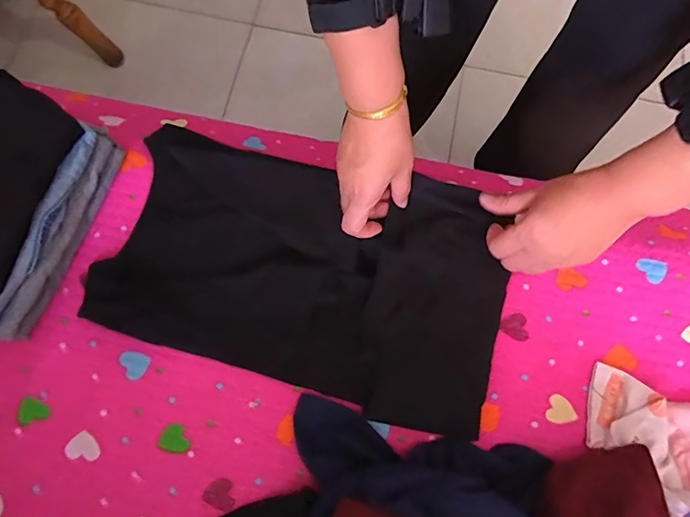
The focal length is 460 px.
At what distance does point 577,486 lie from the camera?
0.420 m

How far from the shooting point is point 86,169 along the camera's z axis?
1.628 ft

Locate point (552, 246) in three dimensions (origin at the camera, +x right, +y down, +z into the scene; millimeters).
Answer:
(188, -11, 416)

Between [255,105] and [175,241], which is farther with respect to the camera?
[255,105]

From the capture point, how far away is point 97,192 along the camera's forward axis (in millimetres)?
524

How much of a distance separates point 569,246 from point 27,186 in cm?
52.3

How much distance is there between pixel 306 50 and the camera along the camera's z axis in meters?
1.076

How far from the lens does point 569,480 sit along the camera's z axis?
1.399ft

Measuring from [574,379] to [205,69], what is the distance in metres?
0.998

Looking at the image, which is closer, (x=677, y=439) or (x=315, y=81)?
(x=677, y=439)

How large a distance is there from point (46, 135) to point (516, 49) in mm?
976

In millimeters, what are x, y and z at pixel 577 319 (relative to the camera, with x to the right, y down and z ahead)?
(260, 68, 515)

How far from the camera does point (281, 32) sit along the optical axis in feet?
3.593

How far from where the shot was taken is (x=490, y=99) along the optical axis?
3.485ft

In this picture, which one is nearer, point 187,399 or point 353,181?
point 353,181

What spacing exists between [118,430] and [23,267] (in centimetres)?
19.3

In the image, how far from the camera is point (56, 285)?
51.4cm

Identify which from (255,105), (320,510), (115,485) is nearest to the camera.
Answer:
(320,510)

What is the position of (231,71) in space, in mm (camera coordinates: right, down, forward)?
(-264, -437, 1069)

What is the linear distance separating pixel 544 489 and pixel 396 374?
0.170 m

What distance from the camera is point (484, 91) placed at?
1.058 metres

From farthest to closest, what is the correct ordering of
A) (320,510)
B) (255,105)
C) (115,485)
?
(255,105), (115,485), (320,510)

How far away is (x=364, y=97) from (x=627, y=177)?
223 mm
